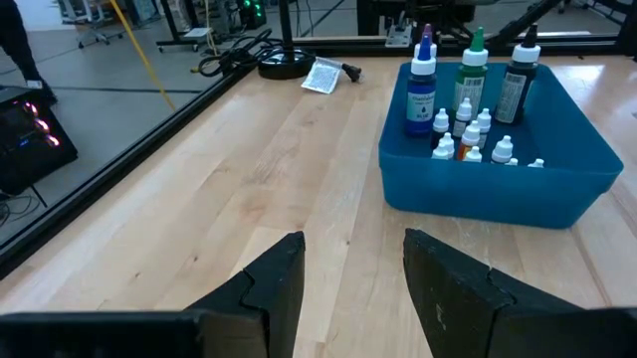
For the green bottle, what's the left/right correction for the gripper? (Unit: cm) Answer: Right by 17.2 cm.
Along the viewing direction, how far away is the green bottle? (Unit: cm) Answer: Around 38.8 cm.
